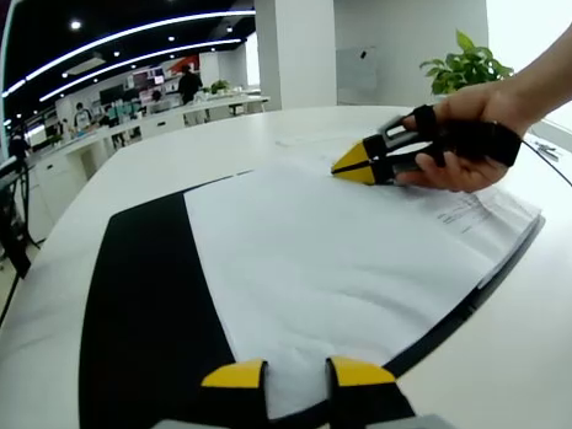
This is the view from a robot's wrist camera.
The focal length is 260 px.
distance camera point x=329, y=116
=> 81.1 cm
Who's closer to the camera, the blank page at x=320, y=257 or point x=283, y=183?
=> The blank page at x=320, y=257
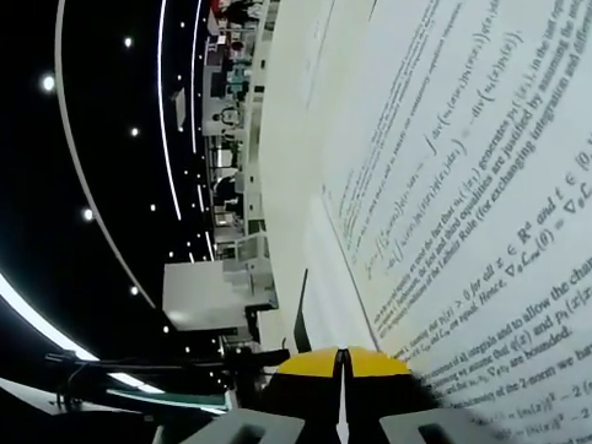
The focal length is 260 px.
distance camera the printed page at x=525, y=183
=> 4.3 cm
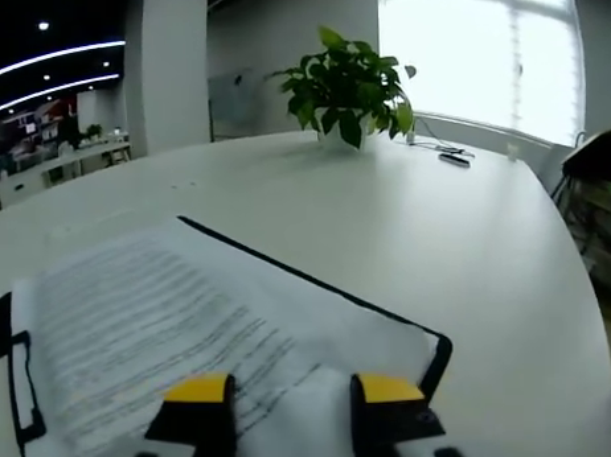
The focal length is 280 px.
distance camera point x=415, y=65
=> 187.3 cm
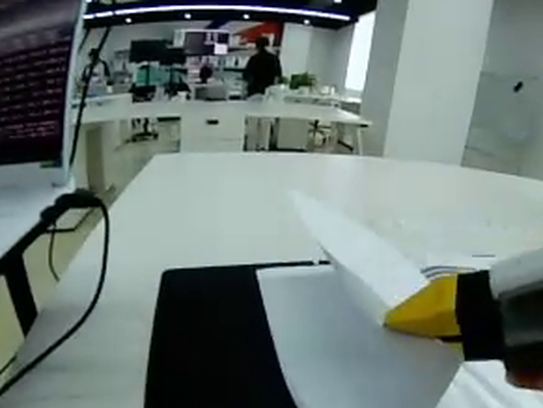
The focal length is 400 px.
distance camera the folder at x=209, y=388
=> 27.3 cm
